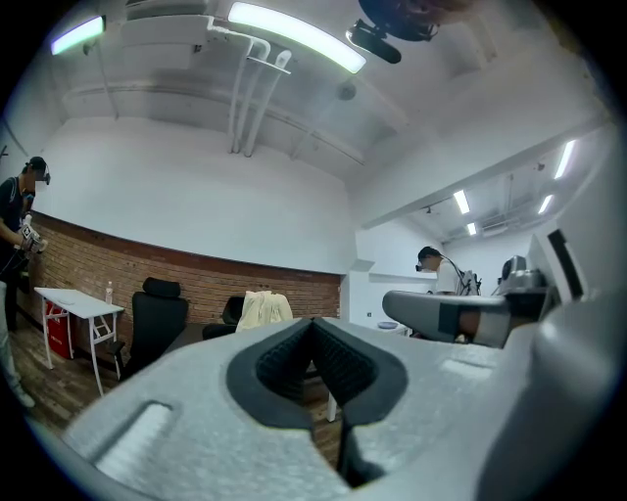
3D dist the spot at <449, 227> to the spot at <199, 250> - 6.17 meters.
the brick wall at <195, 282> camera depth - 1.25 meters.
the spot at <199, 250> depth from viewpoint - 1.23 meters.
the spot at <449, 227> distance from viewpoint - 3.81 meters.
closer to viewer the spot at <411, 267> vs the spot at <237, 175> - The spot at <237, 175>.
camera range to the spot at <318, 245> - 1.94 meters.
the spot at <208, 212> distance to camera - 1.33 meters.
